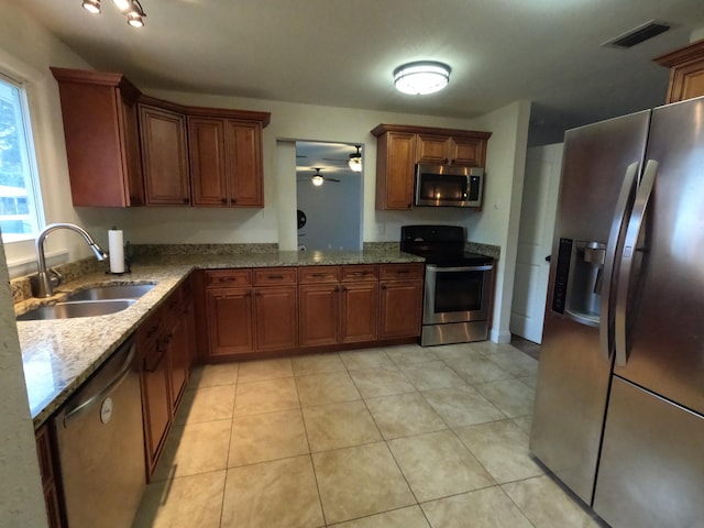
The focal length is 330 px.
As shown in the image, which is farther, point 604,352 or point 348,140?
point 348,140

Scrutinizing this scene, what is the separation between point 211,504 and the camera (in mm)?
1567

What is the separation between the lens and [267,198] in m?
3.35

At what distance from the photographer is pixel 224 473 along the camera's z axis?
1.74m

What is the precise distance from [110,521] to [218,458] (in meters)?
0.71

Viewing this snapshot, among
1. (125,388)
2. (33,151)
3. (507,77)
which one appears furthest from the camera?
(507,77)

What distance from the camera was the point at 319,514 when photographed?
1.53m

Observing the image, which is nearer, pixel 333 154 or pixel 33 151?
pixel 33 151

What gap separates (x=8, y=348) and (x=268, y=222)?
2.88 meters

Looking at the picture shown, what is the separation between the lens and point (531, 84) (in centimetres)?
272

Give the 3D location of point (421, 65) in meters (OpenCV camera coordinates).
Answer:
(0.50, -1.43, 2.36)

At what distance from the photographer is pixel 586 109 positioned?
3.31 metres

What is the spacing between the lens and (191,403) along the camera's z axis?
2.35 metres

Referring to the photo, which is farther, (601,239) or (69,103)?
(69,103)

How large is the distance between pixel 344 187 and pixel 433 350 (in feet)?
21.6

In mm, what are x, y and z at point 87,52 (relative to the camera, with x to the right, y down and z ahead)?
(-1860, -1489, 2307)

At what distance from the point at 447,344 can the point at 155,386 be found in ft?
8.63

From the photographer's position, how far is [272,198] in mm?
3363

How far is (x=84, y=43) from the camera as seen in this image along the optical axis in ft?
7.17

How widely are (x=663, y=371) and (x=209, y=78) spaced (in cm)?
337

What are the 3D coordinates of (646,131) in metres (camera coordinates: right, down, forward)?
(1.14, -0.51, 1.27)

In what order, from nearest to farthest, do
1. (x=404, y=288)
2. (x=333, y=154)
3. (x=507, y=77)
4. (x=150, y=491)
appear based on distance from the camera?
(x=150, y=491)
(x=507, y=77)
(x=404, y=288)
(x=333, y=154)

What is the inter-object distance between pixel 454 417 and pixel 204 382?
1.93 meters
